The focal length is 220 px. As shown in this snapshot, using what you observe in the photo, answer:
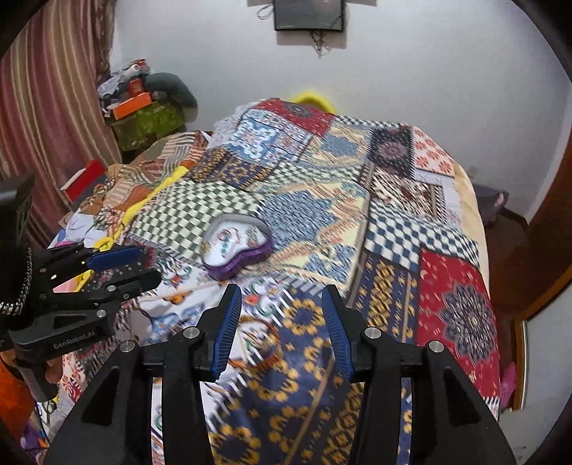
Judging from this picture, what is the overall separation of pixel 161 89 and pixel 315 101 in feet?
3.52

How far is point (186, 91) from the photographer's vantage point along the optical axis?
1264 mm

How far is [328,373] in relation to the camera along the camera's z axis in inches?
6.38

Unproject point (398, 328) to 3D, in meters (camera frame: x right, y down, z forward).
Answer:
(0.128, 0.099, 0.198)

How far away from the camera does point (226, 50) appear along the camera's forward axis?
1057mm

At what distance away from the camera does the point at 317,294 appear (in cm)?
22.8

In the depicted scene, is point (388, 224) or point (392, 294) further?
point (388, 224)

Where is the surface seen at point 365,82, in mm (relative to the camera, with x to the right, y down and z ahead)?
(517, -914, 1001)

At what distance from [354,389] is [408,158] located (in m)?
0.61

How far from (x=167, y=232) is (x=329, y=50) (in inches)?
51.52

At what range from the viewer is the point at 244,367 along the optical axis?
0.17 metres

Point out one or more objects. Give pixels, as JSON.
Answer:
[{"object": "striped curtain", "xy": [47, 107]}]

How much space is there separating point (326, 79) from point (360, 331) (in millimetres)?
1427

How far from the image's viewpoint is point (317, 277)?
24.1cm

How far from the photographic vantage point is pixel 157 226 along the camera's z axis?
0.37 m

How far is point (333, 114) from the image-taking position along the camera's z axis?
2.399 ft

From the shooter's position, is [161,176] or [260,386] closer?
[260,386]
